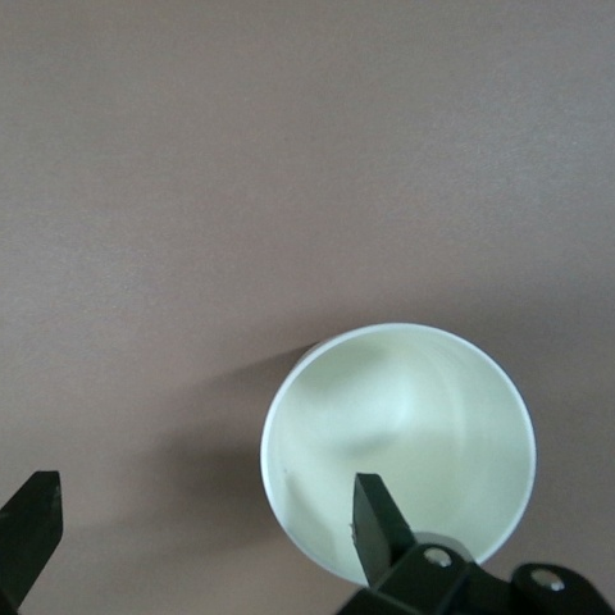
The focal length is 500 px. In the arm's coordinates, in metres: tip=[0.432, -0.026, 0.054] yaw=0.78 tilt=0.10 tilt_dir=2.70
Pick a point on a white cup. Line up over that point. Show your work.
White cup: at (406, 404)
Going straight down, the gripper lands at: (221, 451)
Offset right in the image ≈ 0.083 m
Offset up in the image ≈ 0.021 m
Image right, in the arm's axes = (cos(yaw), sin(yaw)) = (cos(0.78), sin(0.78)) = (0.711, 0.703)
Image up, in the arm's axes = (-sin(yaw), cos(yaw)) = (-0.703, 0.711)
Move = offset right × image right + offset up × image up = 0.083 × (0.711, 0.703) + 0.021 × (-0.703, 0.711) = (0.044, 0.073) m
Goal = tip + move = (0.432, -0.026) + (0.044, 0.073) = (0.476, 0.047) m
Distance to move = √(0.044² + 0.073²) = 0.085 m
Lined up before the move (within 0.02 m)? 0.085 ≥ 0.02, so no
